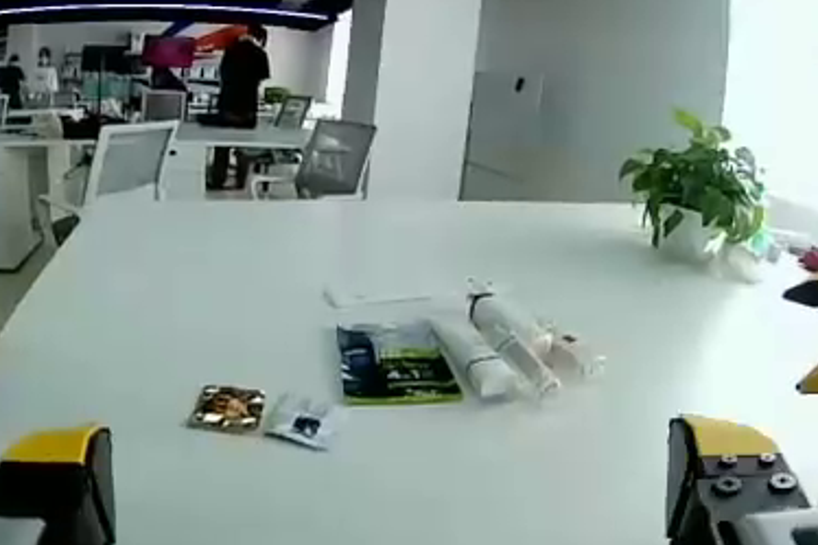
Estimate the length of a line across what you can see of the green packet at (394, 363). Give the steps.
Physical size ≈ 11.6 cm
Edges: (343, 366), (448, 361)
Size in pixels = sqrt((448 - 343)^2 + (366 - 361)^2) = 105 px
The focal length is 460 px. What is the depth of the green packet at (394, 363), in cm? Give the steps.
Distance from the camera = focal length * physical size / size in pixels = 460 * 11.6 / 105 = 50.8 cm
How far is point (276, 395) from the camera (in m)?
0.409
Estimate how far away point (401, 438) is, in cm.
36.8
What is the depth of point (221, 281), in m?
0.650
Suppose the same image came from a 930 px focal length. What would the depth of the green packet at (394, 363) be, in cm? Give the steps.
Distance from the camera = focal length * physical size / size in pixels = 930 * 11.6 / 105 = 102.7 cm
